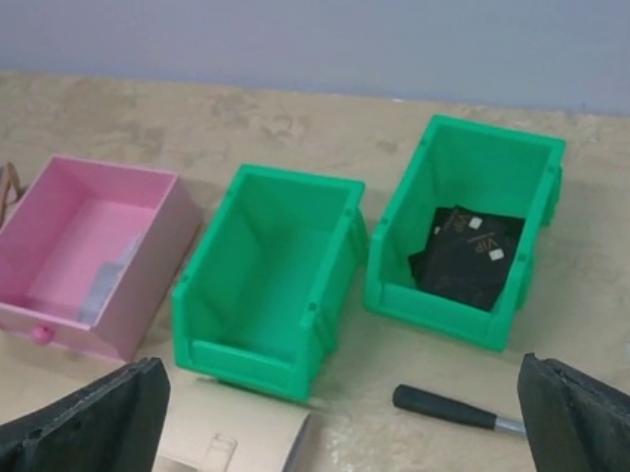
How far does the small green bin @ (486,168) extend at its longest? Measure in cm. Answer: Approx. 18.5 centimeters.
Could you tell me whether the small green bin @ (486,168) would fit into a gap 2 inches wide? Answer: No.
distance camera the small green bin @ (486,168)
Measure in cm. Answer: Approx. 59.0 centimeters.
